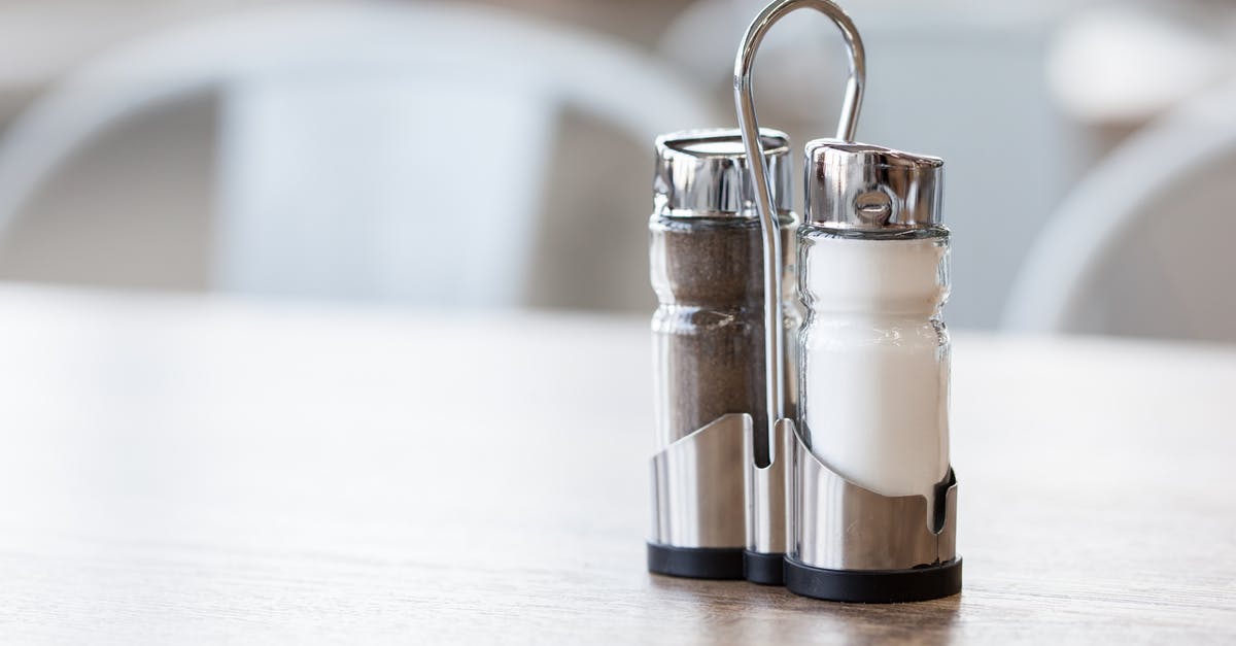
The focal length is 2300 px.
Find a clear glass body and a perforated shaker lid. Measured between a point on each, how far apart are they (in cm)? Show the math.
Clear glass body: pixel (876, 357), depth ≈ 58.8 cm
Perforated shaker lid: pixel (716, 173), depth ≈ 62.1 cm
Difference across the image ≈ 6.3 cm
Depth difference = 62.1 - 58.8 = 3.3 cm
Distance = √(difference across the image² + depth difference²) = √(6.3² + 3.3²) = 7.1 cm
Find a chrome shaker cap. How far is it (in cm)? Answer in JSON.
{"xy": [871, 187], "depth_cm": 58.3}
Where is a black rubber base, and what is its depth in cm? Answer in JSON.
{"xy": [873, 583], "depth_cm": 59.3}
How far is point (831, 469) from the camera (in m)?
0.596
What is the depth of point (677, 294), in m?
0.632
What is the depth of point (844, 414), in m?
0.593
